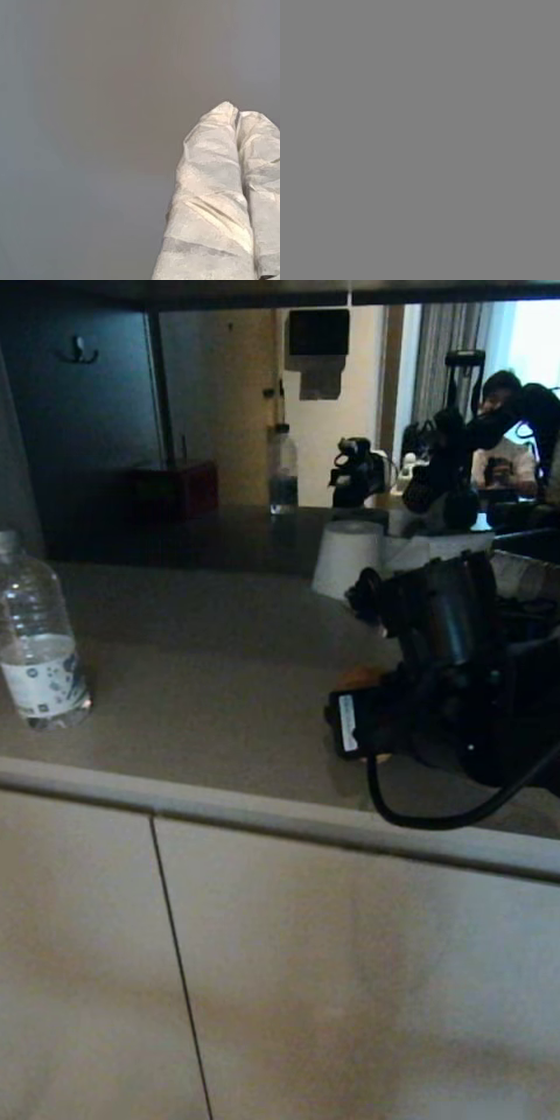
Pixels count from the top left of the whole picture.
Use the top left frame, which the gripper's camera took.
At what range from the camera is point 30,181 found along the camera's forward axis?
0.880 metres

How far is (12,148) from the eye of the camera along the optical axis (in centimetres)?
83.2

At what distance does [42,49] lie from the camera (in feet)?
2.207

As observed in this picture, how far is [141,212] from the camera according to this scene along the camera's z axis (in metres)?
0.842

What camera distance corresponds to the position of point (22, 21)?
0.653 m

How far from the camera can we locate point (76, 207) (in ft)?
2.922

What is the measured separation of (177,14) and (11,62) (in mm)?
247

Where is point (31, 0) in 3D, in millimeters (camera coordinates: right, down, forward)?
(-122, -159, 625)

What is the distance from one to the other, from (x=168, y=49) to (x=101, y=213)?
1.193 ft

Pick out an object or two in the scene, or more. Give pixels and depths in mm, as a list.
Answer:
- cabinet doors (75,20): 624 mm

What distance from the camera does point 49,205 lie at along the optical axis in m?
0.913

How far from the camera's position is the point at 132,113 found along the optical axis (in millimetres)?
698

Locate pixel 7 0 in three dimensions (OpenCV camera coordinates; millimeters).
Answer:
(-151, -162, 636)
